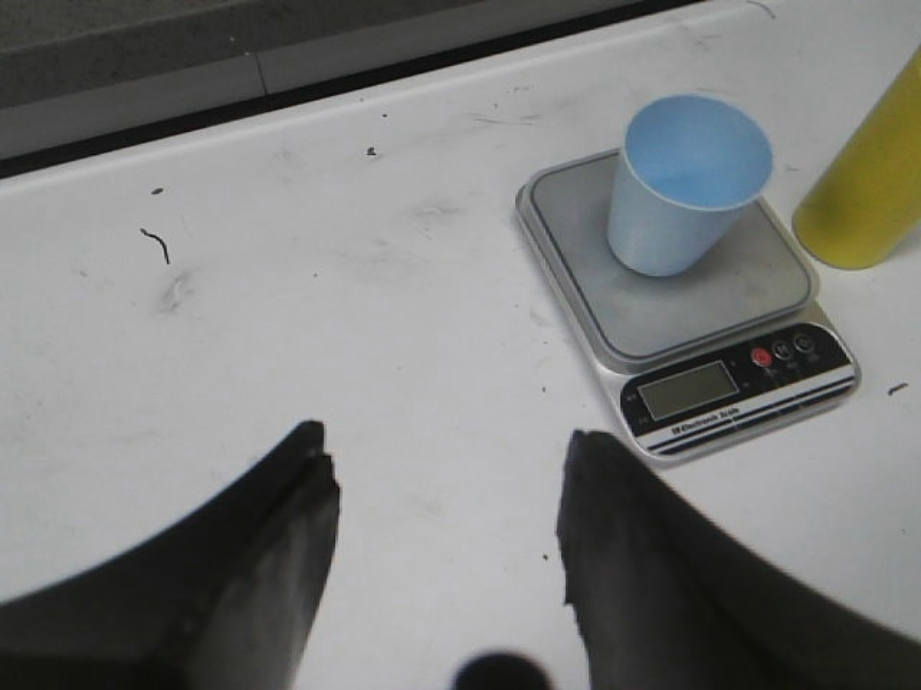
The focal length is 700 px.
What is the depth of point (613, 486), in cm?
10.1
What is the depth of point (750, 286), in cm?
41.8
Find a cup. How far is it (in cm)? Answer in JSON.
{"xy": [684, 187], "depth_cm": 39.7}
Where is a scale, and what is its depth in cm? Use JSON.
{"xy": [691, 296], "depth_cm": 41.2}
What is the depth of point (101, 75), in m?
0.443
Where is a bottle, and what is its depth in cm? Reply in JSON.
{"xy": [872, 181], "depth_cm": 41.1}
